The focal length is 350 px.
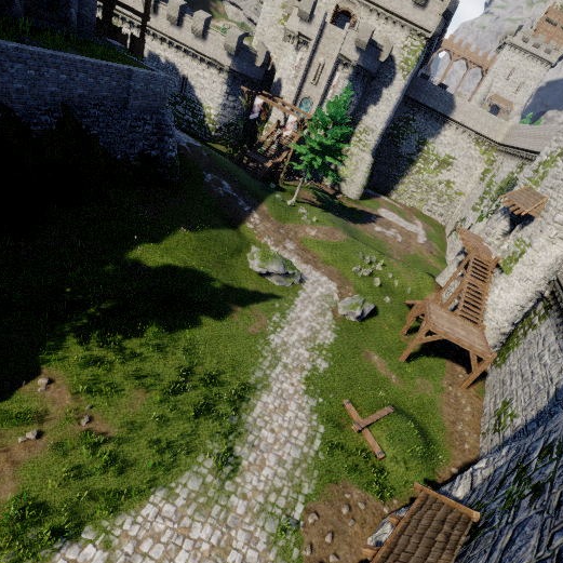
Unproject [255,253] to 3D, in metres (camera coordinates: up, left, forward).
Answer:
(1.76, 1.60, 22.61)

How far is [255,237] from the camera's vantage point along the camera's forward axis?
88.0ft

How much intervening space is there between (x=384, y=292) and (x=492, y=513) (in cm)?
2186

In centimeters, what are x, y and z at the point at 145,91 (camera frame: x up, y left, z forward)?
(1083, 770, 2089)

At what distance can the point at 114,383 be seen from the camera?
42.4 feet

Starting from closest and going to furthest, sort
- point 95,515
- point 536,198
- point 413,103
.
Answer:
point 95,515 → point 536,198 → point 413,103

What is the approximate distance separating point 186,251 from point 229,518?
45.3 ft

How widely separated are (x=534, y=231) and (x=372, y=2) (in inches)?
1332

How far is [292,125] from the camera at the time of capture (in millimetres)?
34423

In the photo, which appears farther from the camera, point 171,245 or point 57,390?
point 171,245

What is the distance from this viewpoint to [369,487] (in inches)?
509

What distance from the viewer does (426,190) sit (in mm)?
52074

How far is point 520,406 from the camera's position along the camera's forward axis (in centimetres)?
1506

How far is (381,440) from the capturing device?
1467cm

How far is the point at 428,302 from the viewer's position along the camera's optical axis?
20947mm

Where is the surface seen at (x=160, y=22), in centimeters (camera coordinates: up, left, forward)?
(2819, 1302, 3996)

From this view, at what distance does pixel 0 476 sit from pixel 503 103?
9371 cm

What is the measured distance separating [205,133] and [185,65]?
7.22m

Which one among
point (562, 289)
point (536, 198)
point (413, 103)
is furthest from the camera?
point (413, 103)

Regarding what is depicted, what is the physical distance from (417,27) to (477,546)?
4798 cm

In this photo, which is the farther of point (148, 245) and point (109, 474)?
point (148, 245)

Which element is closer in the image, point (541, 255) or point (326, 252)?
point (541, 255)

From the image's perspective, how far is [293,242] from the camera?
28.6m
